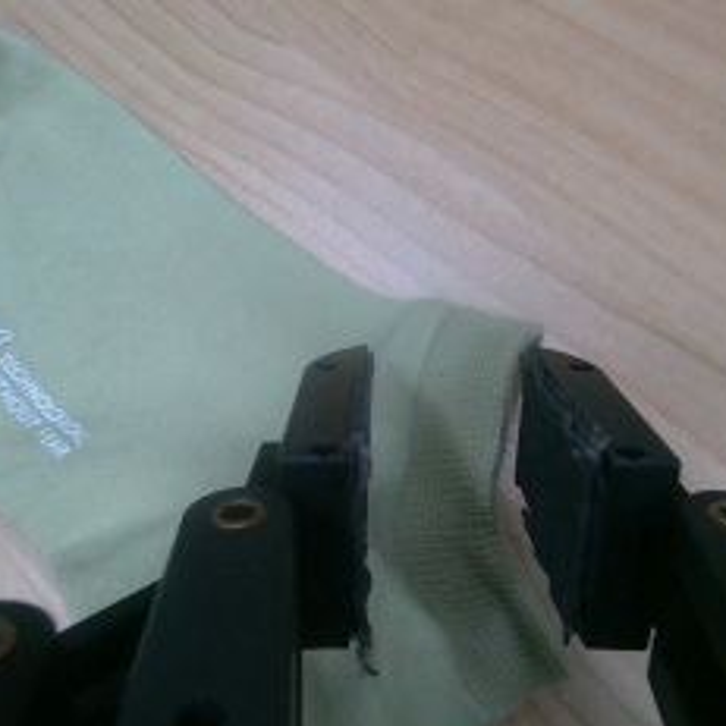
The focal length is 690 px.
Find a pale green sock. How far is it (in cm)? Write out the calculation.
Location: (83, 322)
Edge pixels: (43, 548), (234, 205)
Size in pixels = √((234 − 43)² + (548 − 205)²) = 393 px
True size ≈ 7.9 cm
Distance = focal length × true size ÷ size in pixels = 690 × 7.9 ÷ 393 = 13.9 cm
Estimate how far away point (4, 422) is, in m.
0.132
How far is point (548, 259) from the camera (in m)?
0.144
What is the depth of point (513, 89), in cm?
16.2
